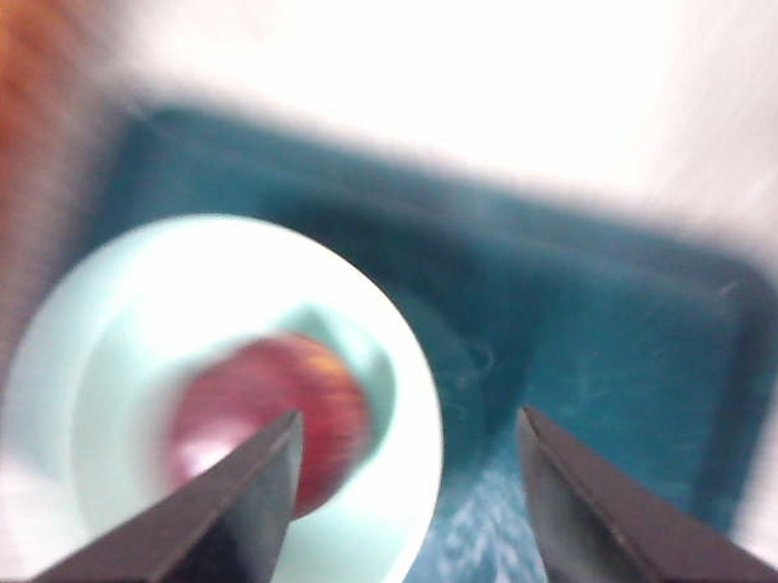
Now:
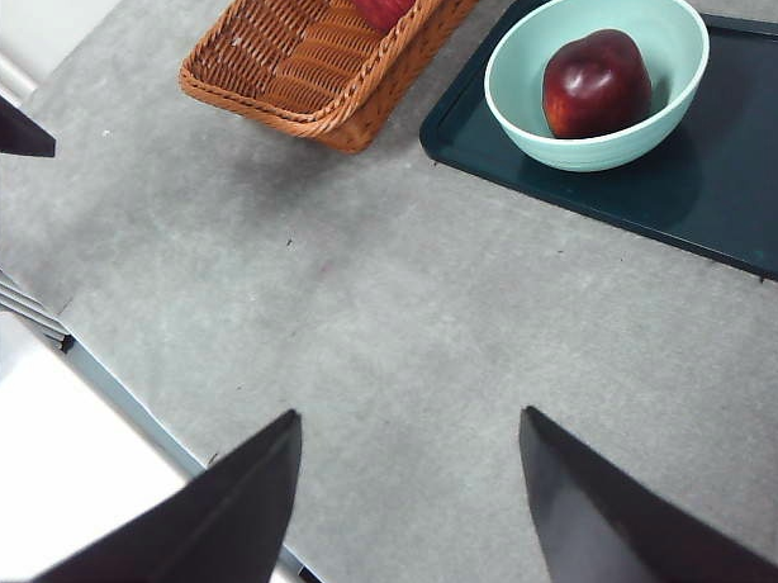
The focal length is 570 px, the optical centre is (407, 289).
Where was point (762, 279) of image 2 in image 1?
out of view
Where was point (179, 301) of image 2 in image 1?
out of view
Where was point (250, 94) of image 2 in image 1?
out of view
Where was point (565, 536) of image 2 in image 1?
on the gripper
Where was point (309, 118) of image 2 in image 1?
out of view
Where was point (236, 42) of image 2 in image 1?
out of view
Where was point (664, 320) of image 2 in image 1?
out of view
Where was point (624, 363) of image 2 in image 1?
out of view
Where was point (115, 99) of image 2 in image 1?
out of view
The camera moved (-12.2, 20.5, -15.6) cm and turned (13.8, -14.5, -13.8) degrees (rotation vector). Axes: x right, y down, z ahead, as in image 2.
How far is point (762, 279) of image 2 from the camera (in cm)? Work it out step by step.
In image 1: out of view, so can't triangulate
Depth ≈ 29.3 cm
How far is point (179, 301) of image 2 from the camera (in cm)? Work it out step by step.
In image 1: out of view, so can't triangulate
Depth ≈ 43.7 cm
